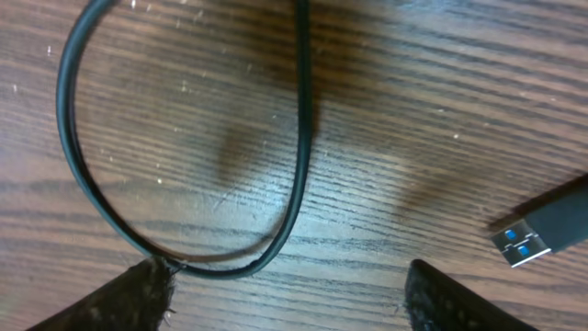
depth from camera for point column 88, row 279
Report lengths in centimeters.
Answer: 15.6 centimeters
What's the depth of point column 357, row 256 in this frame in centimeters?
Answer: 12.5 centimeters
How distant is point column 260, row 136 from point column 535, row 274 in centimeters?
Answer: 12.0 centimeters
what depth is point column 234, row 178 at
Report lengths in centimeters.
Answer: 11.7 centimeters
how far away is point column 481, row 222 from the camera in this shot
Report lengths in centimeters.
Answer: 11.0 centimeters
Work out how far point column 260, row 136 is from the camera's viewpoint. Report lengths in centimeters.
Answer: 10.8 centimeters
Between point column 234, row 178 and point column 88, row 279, what's the distance in centimeters?
Answer: 10.8 centimeters
